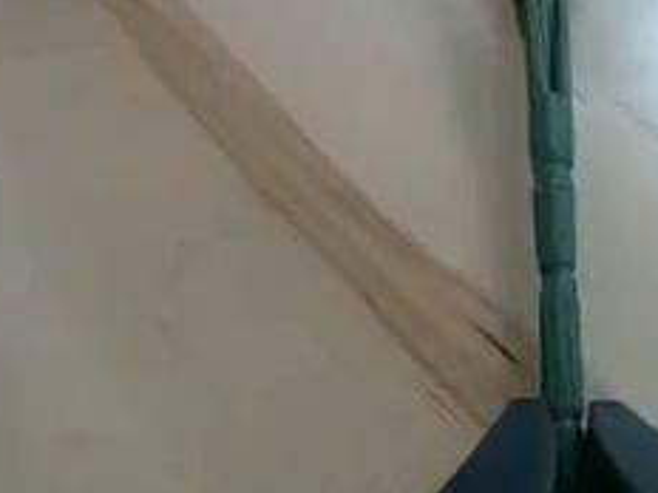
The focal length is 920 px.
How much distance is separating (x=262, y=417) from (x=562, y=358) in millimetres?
37

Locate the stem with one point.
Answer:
(548,106)

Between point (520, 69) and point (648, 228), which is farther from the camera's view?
point (520, 69)

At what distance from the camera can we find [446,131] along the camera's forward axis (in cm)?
14.0

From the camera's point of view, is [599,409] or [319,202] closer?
[599,409]

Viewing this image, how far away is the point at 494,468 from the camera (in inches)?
3.28

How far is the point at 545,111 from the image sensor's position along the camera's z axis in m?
0.139

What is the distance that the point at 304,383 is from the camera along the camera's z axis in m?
0.114

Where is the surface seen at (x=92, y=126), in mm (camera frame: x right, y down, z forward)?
(-34, -18, 145)

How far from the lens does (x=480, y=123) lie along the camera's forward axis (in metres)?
0.140

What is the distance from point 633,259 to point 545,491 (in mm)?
53

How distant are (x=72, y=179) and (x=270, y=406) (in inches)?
1.88

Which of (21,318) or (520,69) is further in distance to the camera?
(520,69)

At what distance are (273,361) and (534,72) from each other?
63 millimetres

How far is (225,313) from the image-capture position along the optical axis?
12.2 cm

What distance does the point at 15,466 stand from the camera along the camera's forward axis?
11.1cm

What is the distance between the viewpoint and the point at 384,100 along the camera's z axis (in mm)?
144

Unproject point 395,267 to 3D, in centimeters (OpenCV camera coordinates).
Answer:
(0.9, 0.3, 12.4)
